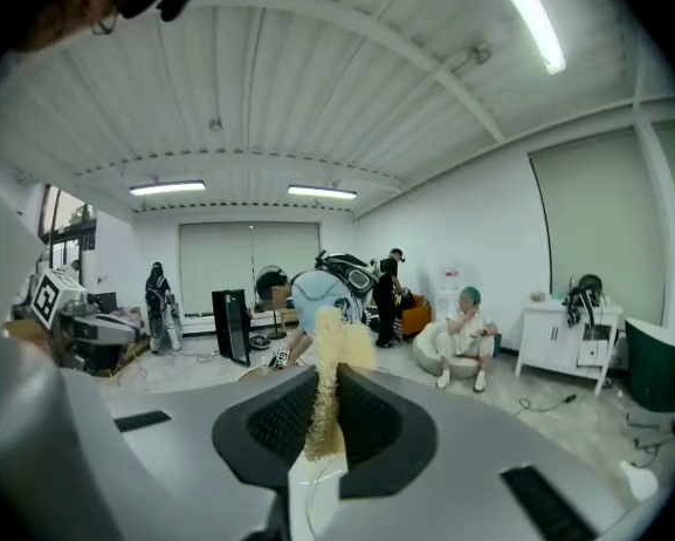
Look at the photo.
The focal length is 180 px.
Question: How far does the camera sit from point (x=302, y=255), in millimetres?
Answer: 4492 millimetres

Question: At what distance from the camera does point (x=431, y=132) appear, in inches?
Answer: 70.3 inches

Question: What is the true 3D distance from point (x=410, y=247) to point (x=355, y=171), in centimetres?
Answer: 174.1 centimetres

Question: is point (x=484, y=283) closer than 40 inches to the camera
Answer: No

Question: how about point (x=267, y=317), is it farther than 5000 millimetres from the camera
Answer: No

